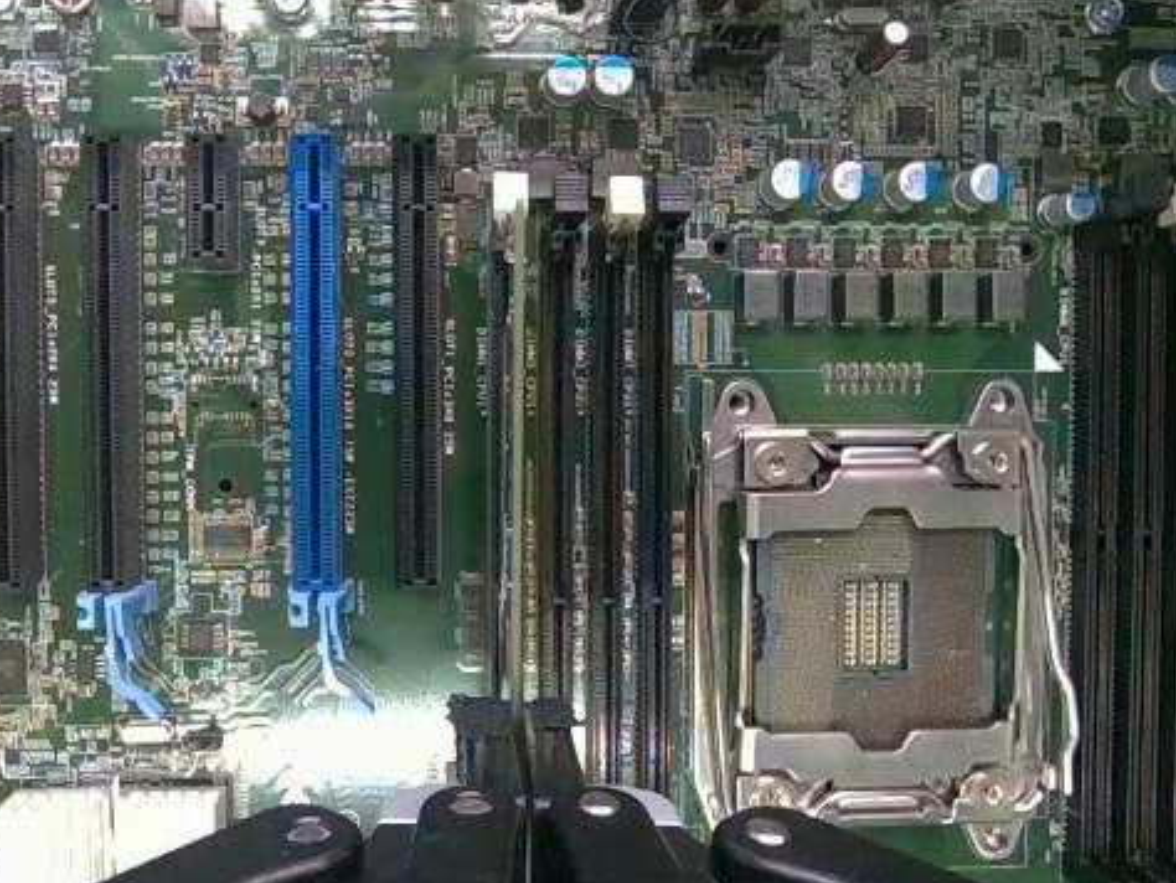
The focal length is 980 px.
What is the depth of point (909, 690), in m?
0.207
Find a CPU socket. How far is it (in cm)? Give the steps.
Location: (877, 636)
Endpoints: (882, 821), (886, 426)
Apparent span = sqrt((886 - 882)**2 + (821 - 426)**2) = 395 px
True span ~ 8.4 cm
Depth = focal length * true span / apparent span = 980 * 8.4 / 395 = 20.8 cm
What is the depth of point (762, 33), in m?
0.197
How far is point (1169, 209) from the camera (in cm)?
19.4
